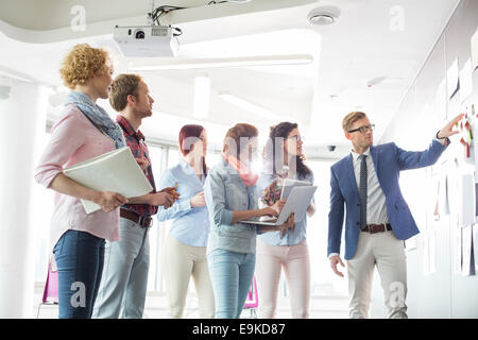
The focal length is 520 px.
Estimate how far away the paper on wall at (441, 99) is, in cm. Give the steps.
Endpoints: (442, 79), (441, 126)
Real span ≈ 30.5 cm
Span in pixels = √((442 − 441)² + (126 − 79)²) = 47 px
Depth = focal length × real span ÷ span in pixels = 520 × 30.5 ÷ 47 = 337.4 cm
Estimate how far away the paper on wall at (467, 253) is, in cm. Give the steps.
Endpoints: (467, 225), (468, 275)
Real span ≈ 25.7 cm
Span in pixels = √((468 − 467)² + (275 − 225)²) = 50 px
Depth = focal length × real span ÷ span in pixels = 520 × 25.7 ÷ 50 = 267.3 cm
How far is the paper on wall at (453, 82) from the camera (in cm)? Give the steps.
Endpoints: (456, 59), (449, 99)
Real span ≈ 24.5 cm
Span in pixels = √((456 − 449)² + (99 − 59)²) = 41 px
Depth = focal length × real span ÷ span in pixels = 520 × 24.5 ÷ 41 = 310.7 cm
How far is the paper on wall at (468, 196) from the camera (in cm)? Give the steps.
Endpoints: (466, 173), (468, 225)
Real span ≈ 26.6 cm
Span in pixels = √((468 − 466)² + (225 − 173)²) = 52 px
Depth = focal length × real span ÷ span in pixels = 520 × 26.6 ÷ 52 = 266.0 cm
